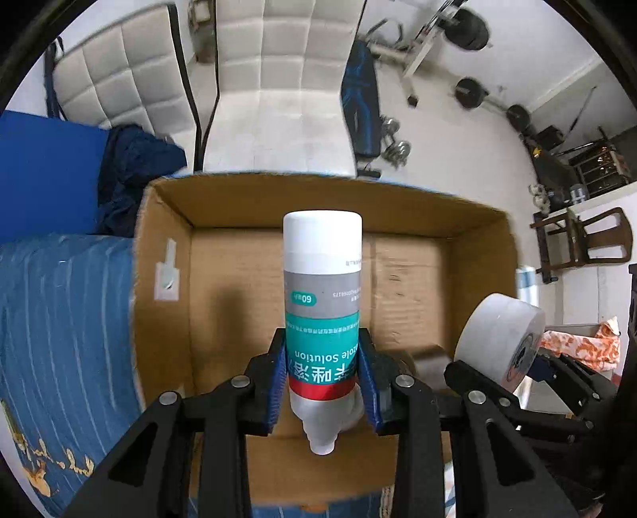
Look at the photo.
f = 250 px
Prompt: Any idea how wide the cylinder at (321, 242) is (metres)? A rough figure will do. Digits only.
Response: 0.03

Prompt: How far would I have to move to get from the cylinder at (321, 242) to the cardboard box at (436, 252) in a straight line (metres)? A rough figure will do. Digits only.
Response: 0.25

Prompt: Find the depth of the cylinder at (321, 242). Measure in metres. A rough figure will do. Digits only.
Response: 0.09

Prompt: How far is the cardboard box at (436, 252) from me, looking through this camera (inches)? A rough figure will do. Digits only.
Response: 11

